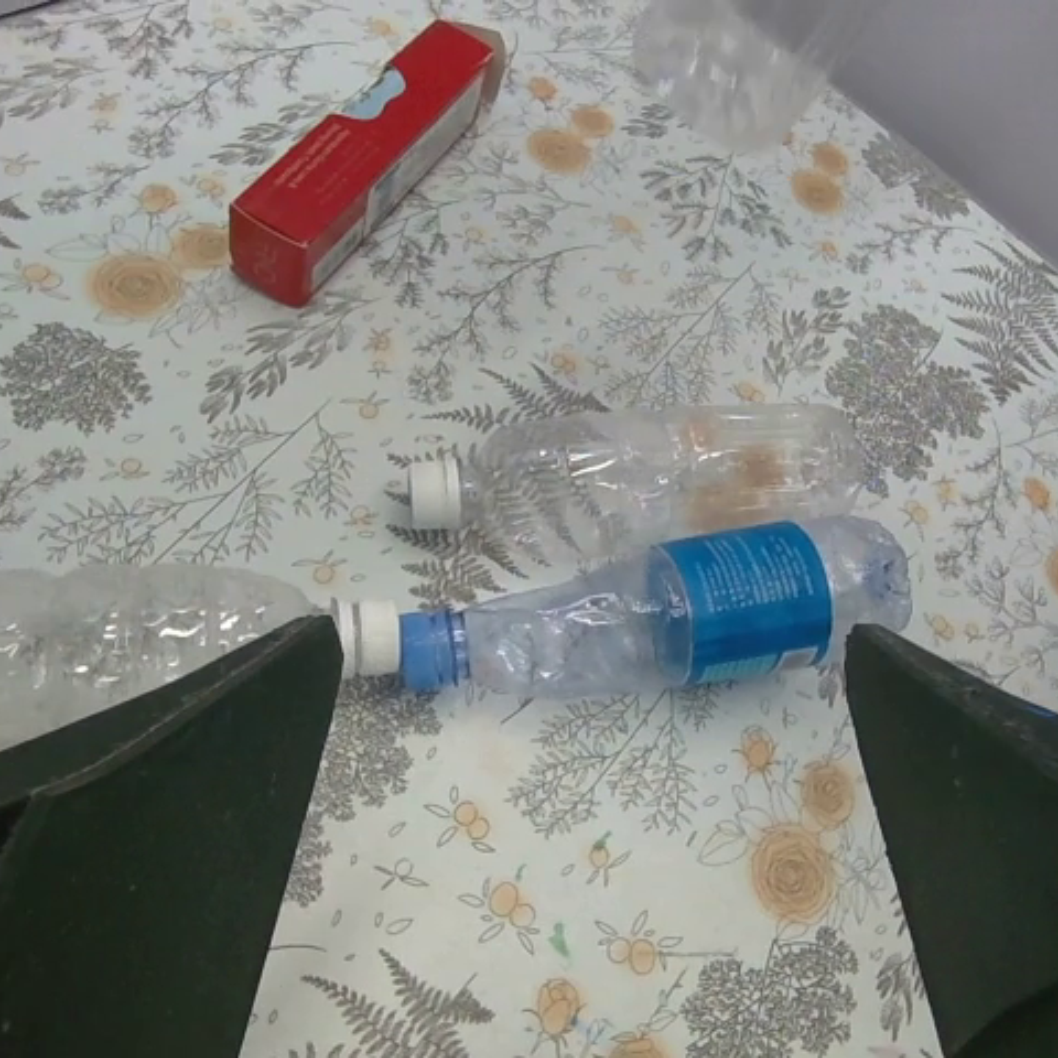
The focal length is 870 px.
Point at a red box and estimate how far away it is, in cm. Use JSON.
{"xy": [309, 210], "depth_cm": 40.3}
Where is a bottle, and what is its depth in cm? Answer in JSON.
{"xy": [598, 483], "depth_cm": 43.8}
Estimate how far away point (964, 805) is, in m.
0.102
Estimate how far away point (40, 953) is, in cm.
7.2
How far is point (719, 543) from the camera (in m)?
0.370
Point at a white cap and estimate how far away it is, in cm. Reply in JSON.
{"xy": [435, 494], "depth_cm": 37.1}
